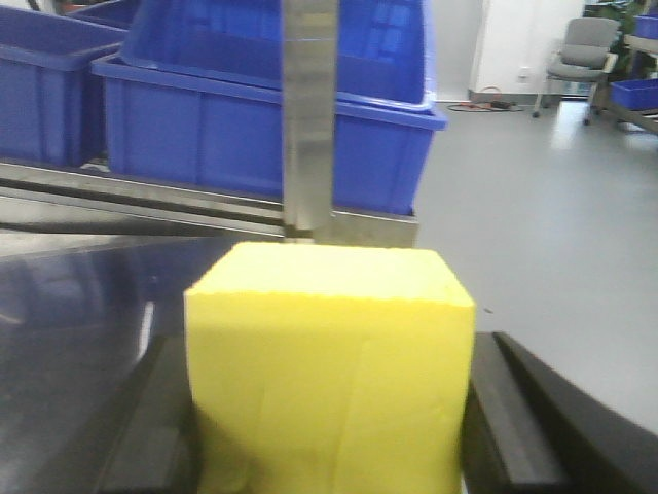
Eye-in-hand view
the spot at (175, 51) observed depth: 88.9 cm
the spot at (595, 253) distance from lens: 226.0 cm
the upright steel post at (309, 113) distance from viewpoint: 62.2 cm
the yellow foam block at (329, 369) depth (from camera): 8.6 cm
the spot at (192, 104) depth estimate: 68.8 cm
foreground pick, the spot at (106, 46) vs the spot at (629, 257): the spot at (106, 46)
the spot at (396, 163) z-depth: 72.9 cm
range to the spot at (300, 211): 67.9 cm
